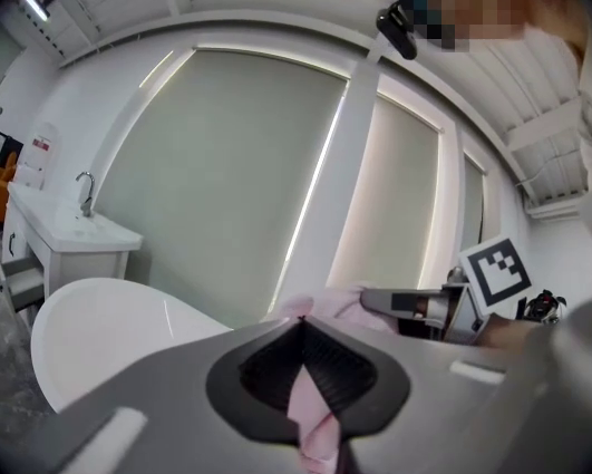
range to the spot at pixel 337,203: 86 centimetres
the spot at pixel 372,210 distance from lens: 103 centimetres
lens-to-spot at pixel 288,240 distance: 95 centimetres
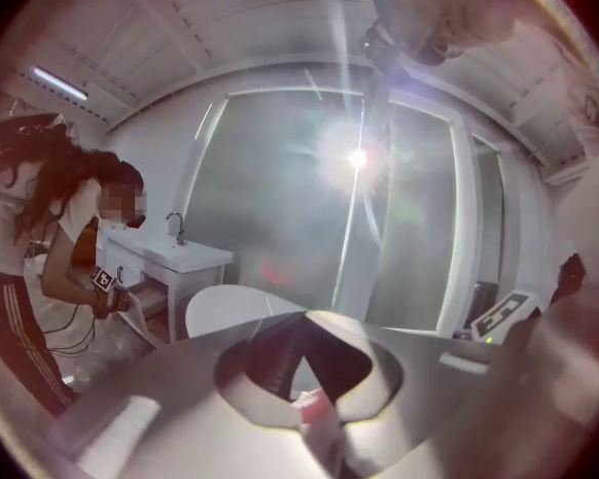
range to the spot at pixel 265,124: 126 centimetres
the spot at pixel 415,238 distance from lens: 106 centimetres
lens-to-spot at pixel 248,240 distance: 122 centimetres
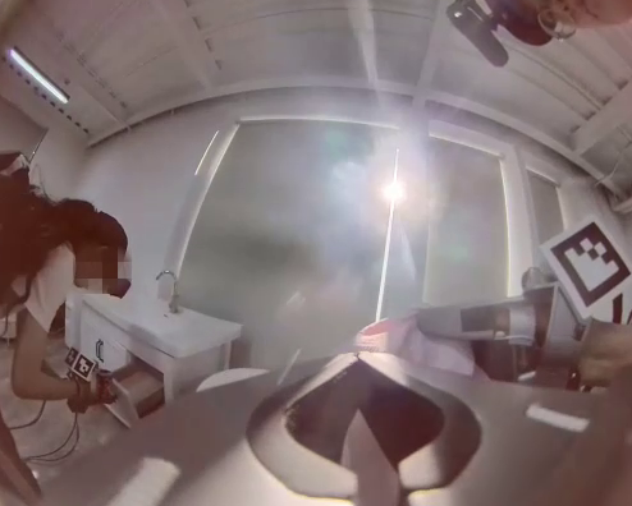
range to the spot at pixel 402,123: 128 centimetres
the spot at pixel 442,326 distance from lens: 14 centimetres
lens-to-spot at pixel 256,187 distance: 146 centimetres
